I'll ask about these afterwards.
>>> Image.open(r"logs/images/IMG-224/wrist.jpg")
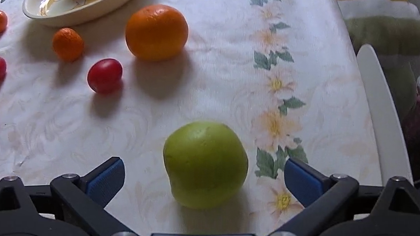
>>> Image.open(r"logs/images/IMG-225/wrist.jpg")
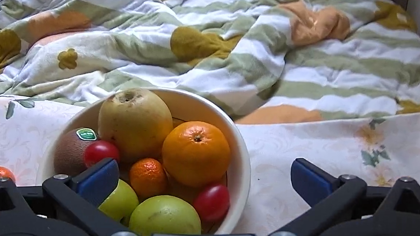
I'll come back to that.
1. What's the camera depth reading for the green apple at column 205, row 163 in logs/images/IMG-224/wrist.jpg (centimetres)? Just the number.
13.5
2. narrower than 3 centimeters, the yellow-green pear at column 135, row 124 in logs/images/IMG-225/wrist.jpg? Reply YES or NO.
NO
